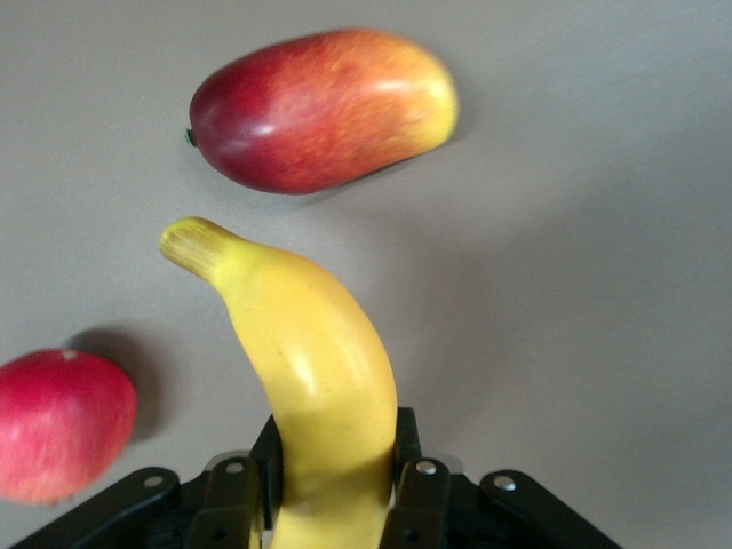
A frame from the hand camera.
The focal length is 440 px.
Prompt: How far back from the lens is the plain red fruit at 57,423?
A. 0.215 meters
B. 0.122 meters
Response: A.

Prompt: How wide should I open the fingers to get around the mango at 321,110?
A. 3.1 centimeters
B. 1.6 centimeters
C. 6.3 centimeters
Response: C.

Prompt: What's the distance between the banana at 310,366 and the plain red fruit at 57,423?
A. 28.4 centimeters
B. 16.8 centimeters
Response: B.

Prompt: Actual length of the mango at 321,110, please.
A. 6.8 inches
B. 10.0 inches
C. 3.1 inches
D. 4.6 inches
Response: D.

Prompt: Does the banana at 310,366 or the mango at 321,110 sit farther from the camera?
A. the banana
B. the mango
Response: B.

